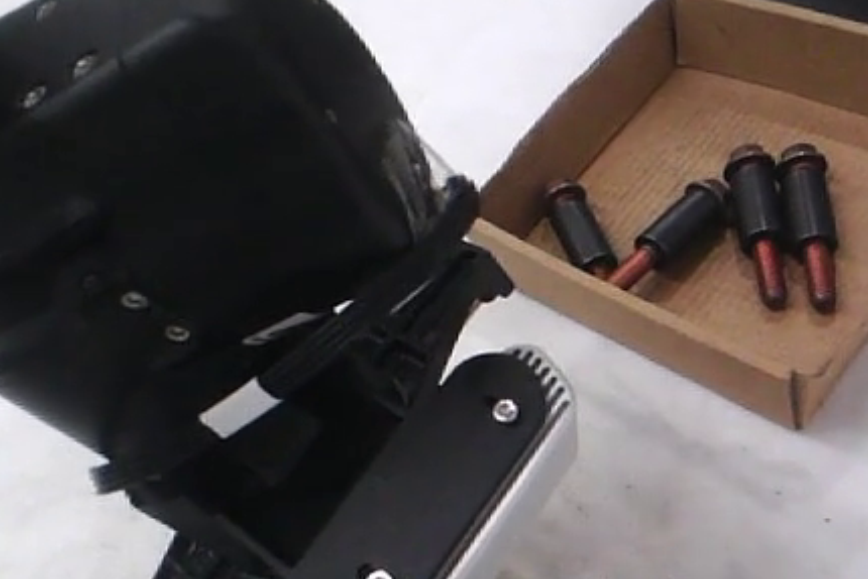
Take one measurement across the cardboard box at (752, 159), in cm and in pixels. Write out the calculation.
Actual size ≈ 15.9 cm
Opposite edges: (620, 339), (853, 24)
Apparent size = √((853 - 620)² + (339 - 24)²) = 392 px
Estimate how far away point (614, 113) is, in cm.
45.0
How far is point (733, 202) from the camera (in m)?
0.40
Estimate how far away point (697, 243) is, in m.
0.41
